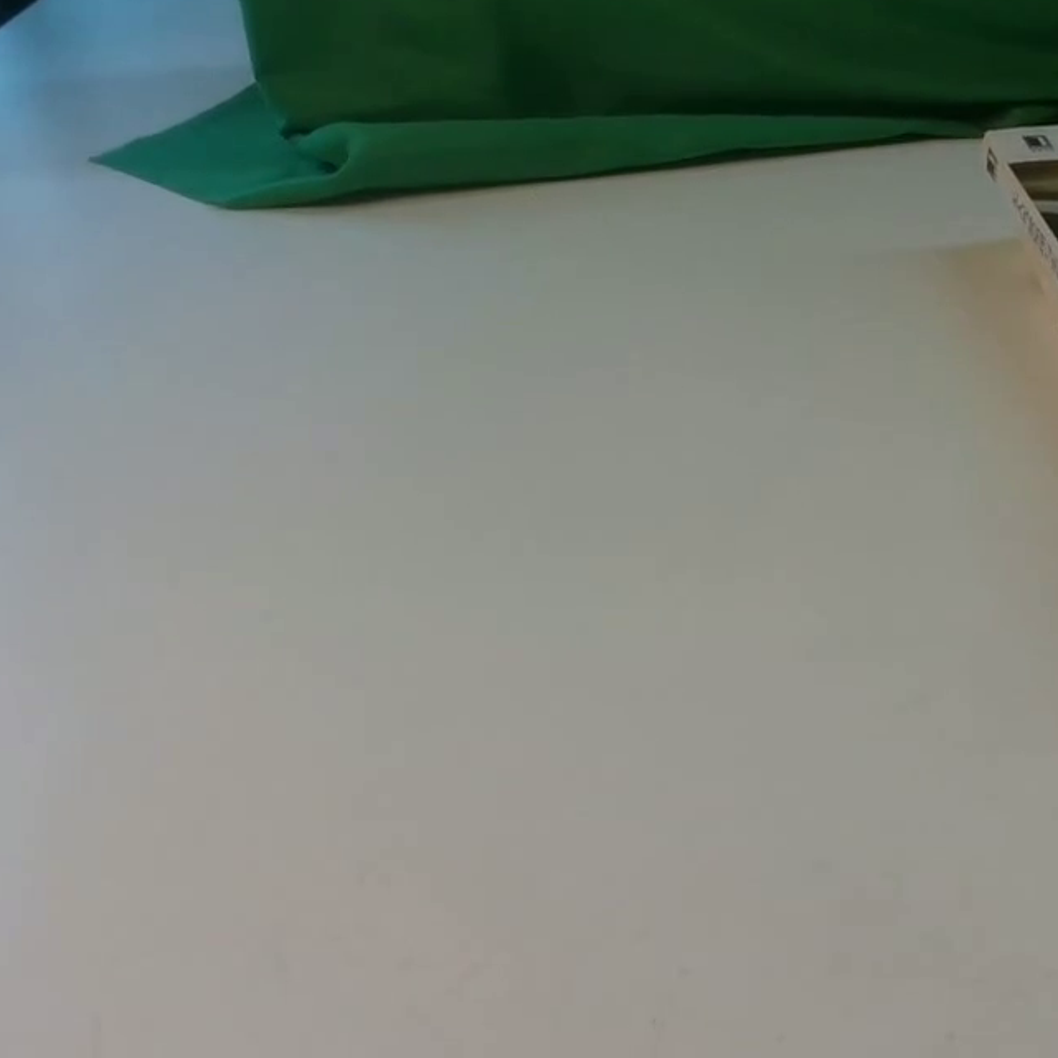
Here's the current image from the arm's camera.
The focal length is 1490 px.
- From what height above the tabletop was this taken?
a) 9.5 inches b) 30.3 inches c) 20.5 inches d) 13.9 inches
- a
